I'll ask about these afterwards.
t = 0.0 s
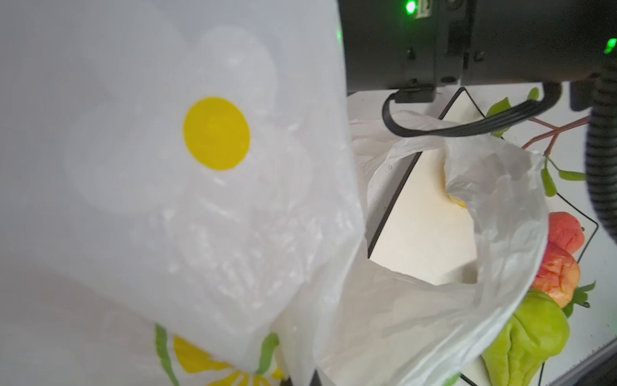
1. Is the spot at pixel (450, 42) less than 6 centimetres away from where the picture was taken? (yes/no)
No
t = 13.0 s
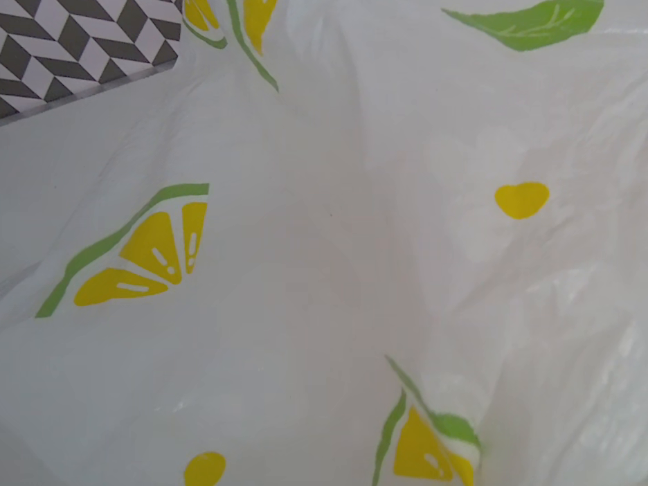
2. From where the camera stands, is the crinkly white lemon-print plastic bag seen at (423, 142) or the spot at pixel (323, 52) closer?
The crinkly white lemon-print plastic bag seen at (423, 142)
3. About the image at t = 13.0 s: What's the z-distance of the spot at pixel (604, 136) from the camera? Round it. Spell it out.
Ten centimetres
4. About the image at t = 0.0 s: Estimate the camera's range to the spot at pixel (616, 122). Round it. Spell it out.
Ten centimetres
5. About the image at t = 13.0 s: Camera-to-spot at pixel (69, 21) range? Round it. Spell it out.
Forty-seven centimetres
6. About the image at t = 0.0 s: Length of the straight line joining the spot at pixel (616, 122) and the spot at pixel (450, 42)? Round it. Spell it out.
Five centimetres
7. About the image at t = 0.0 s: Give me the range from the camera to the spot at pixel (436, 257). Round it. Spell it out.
Thirty centimetres
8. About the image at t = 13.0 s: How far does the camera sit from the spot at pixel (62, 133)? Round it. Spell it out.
Forty-seven centimetres
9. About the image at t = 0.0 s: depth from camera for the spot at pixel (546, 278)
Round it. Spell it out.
Thirty centimetres
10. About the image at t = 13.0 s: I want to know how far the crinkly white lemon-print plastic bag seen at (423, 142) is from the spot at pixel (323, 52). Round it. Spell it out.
Four centimetres
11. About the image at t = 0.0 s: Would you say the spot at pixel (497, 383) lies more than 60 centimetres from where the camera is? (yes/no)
No
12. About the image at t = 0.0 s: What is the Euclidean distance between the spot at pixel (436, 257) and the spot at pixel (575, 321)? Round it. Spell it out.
Twenty centimetres
